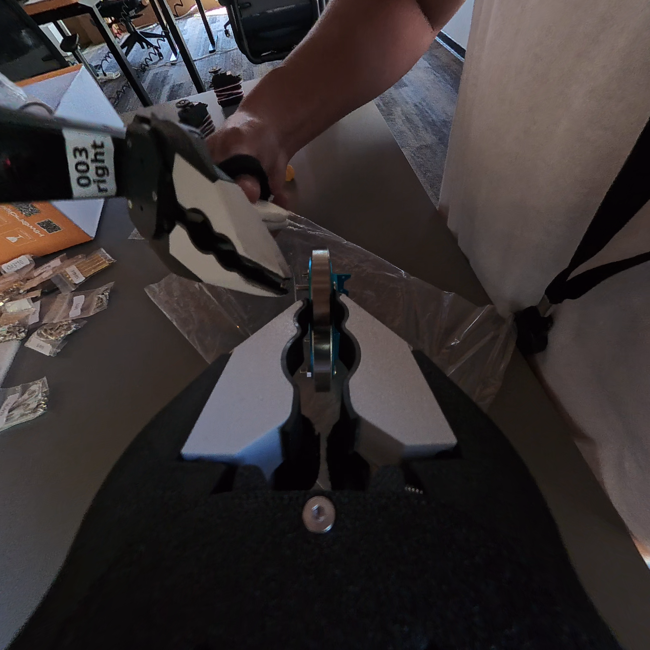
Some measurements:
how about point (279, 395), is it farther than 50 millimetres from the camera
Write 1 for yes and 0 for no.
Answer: 1
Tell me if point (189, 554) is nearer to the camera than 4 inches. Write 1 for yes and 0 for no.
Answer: 1
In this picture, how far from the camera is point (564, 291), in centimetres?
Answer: It's roughly 15.6 centimetres from the lens.
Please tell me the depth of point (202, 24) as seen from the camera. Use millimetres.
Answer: Estimated at 3588 millimetres.
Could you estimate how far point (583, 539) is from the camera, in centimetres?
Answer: 14.5 centimetres.
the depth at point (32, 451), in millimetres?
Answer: It's 213 millimetres away.
